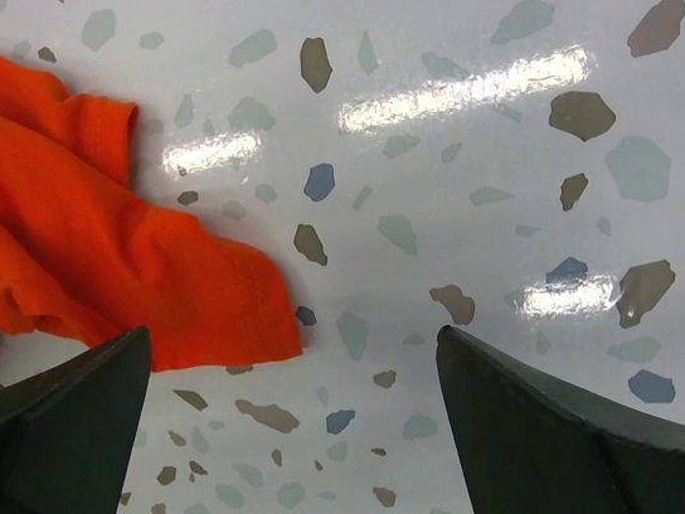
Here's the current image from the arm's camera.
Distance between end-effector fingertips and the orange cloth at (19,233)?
Right now, the orange cloth is 0.134m from the gripper tips.

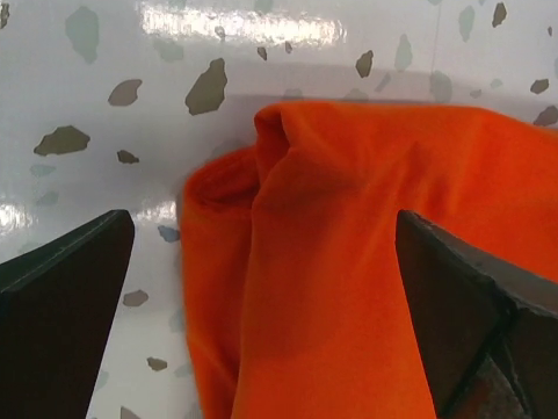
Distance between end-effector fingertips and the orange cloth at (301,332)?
Right now, the orange cloth is 0.060m from the gripper tips.

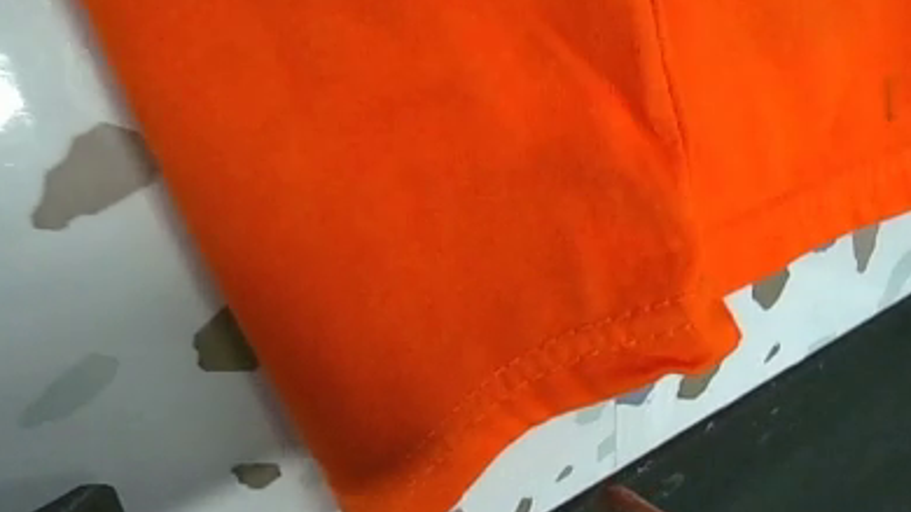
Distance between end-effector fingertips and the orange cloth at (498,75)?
Right now, the orange cloth at (498,75) is 0.075m from the gripper tips.

